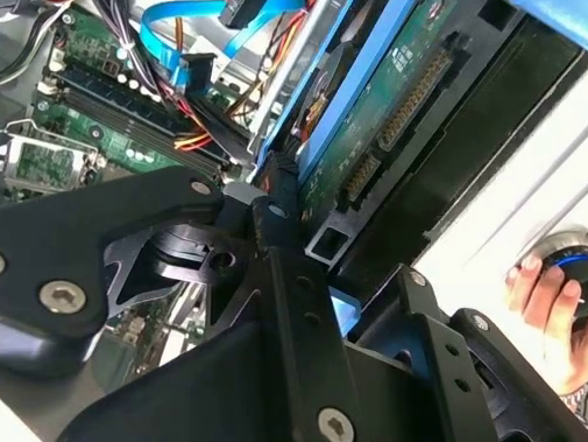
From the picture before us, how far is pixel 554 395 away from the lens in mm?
100

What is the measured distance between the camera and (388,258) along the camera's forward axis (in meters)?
0.128

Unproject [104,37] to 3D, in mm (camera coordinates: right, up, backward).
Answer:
(-138, 133, -334)

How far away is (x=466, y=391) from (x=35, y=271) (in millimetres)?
75

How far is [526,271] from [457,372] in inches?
15.06

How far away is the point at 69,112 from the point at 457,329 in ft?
1.142

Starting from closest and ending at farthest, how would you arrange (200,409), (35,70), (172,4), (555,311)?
1. (200,409)
2. (172,4)
3. (35,70)
4. (555,311)

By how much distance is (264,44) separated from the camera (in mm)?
345

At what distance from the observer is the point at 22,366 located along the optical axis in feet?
0.203

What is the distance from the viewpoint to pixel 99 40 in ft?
1.099

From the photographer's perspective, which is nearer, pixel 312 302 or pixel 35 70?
pixel 312 302

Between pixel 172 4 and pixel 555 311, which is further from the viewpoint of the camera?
pixel 555 311

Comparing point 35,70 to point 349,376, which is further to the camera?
point 35,70

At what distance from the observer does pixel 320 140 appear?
14.8 cm

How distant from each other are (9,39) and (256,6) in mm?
265

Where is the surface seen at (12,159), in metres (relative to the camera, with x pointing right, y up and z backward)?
(-0.220, 0.048, -0.356)

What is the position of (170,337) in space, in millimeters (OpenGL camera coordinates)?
(-127, -120, -472)

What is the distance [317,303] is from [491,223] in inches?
15.19

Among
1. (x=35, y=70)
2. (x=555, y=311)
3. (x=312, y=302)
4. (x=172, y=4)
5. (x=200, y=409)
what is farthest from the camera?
(x=555, y=311)

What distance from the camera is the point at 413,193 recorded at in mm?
119

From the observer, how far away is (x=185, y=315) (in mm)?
377

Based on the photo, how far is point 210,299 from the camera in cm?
10.8
